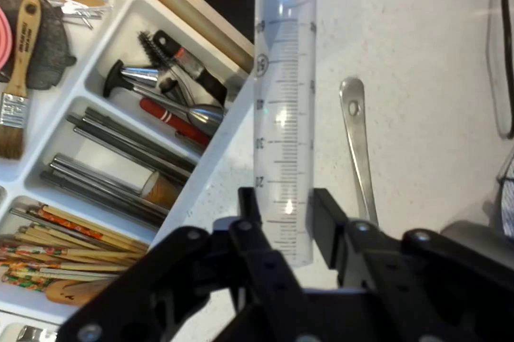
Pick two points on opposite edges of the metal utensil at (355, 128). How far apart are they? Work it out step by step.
True size ≈ 15.5 cm
Edges: (350, 77), (364, 212)
Size in the image = √((364 - 350)² + (212 - 77)²) = 136 px
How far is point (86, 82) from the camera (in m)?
0.370
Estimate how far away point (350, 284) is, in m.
0.114
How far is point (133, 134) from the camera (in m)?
0.423
